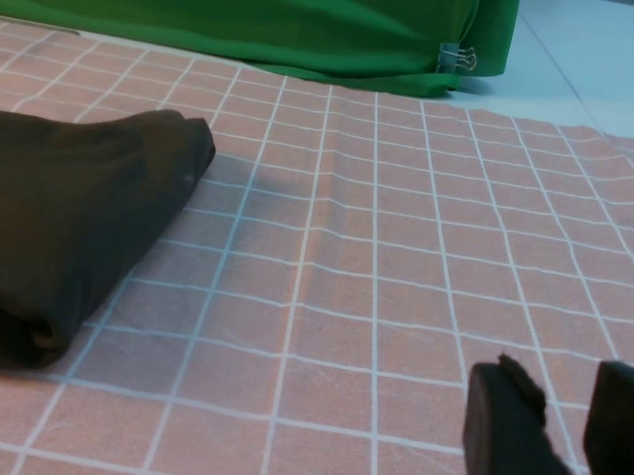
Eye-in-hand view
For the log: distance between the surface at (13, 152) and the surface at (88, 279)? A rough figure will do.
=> 12 cm.
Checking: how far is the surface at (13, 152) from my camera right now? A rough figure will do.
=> 36 cm.
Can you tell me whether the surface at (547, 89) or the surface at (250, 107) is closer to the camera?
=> The surface at (250, 107).
